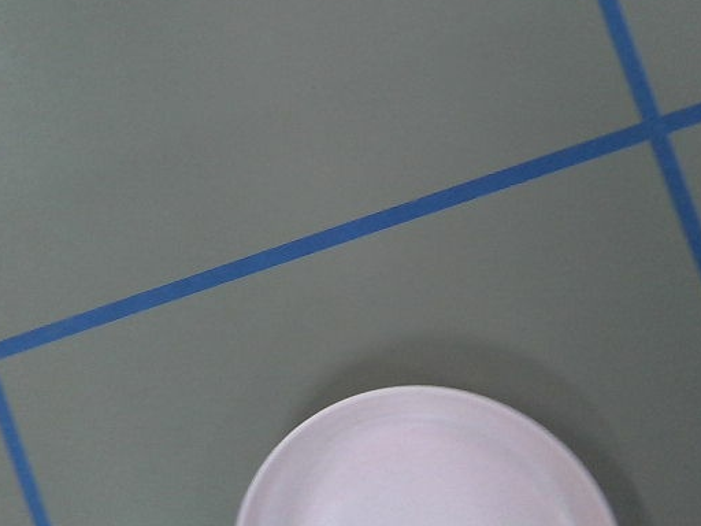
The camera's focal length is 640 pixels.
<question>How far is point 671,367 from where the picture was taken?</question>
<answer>It's roughly 33.4 cm from the lens.</answer>
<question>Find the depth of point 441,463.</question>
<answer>34.0 cm from the camera.</answer>
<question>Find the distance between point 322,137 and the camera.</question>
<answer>It's roughly 35.3 cm from the lens.</answer>
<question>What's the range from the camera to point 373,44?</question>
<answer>Point 373,44 sits about 35.0 cm away.</answer>
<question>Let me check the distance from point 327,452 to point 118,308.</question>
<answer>They're about 14.5 cm apart.</answer>
